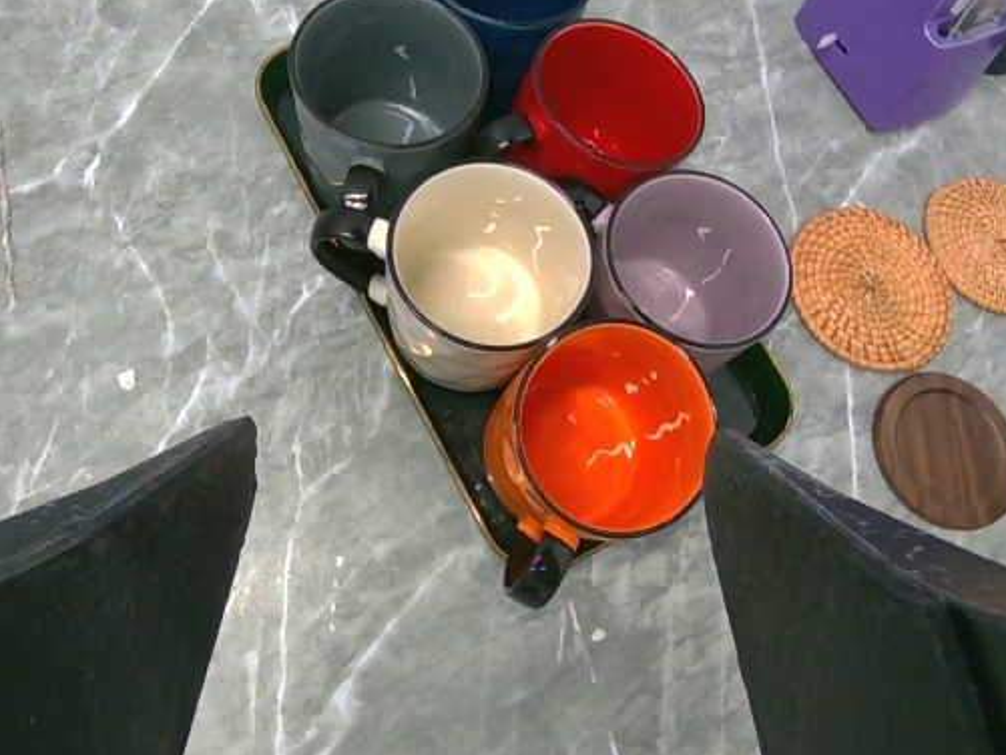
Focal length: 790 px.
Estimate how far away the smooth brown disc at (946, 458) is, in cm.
45.5
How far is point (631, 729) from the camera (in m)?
0.36
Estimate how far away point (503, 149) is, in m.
0.35
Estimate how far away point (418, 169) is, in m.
0.35
